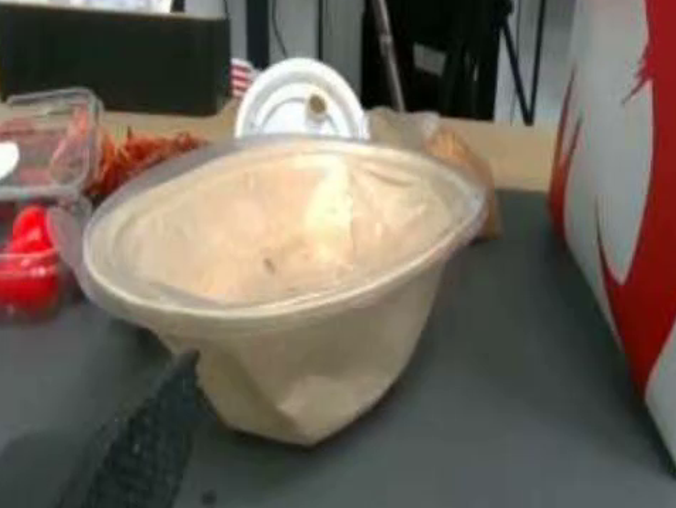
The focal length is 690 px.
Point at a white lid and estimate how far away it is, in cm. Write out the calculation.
Position in the image: (301, 95)
Edge pixels: (245, 97), (358, 99)
Size in the image = √((358 - 245)² + (99 - 97)²) = 113 px
Actual size ≈ 7.4 cm
Depth = focal length · actual size / size in the image = 690 · 7.4 / 113 = 45.2 cm
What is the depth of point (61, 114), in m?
0.502
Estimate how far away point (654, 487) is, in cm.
27.4
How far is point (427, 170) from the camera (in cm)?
38.6
